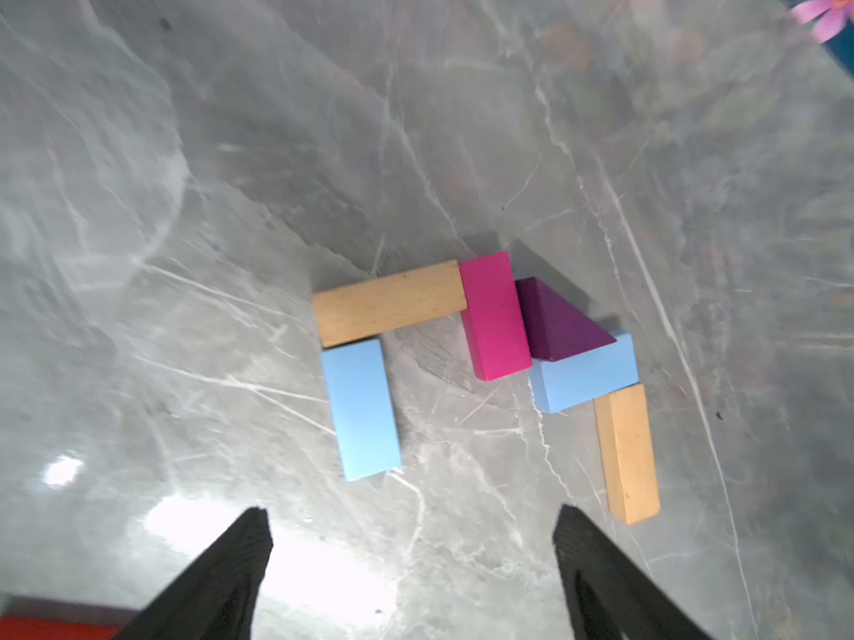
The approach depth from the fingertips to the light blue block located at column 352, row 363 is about 0.08 meters.
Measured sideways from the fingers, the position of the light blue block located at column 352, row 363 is 0.03 meters to the left.
